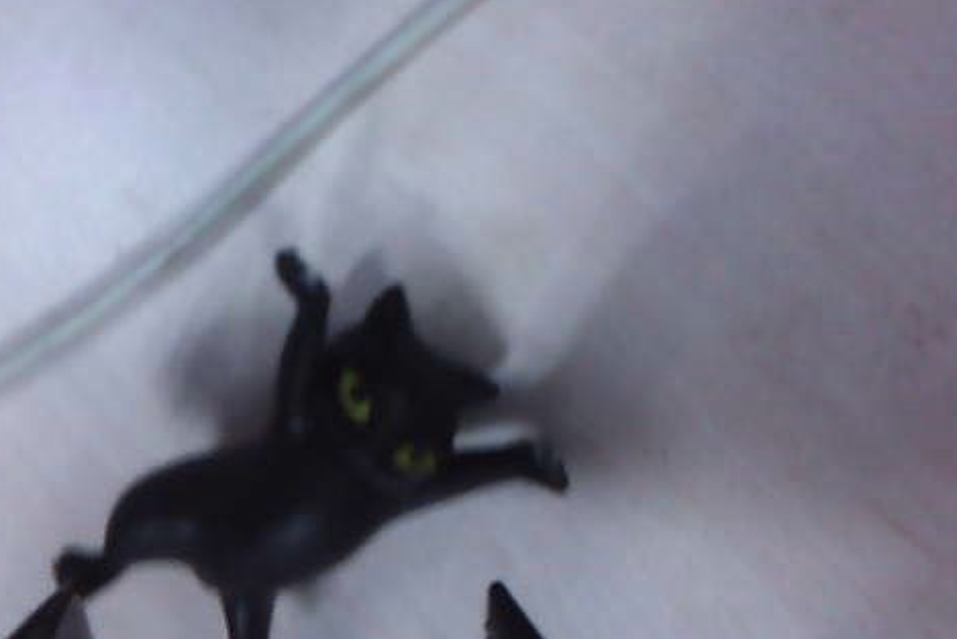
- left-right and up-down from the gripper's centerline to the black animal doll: Right by 6 mm, up by 6 mm.
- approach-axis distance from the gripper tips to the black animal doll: 14 mm.
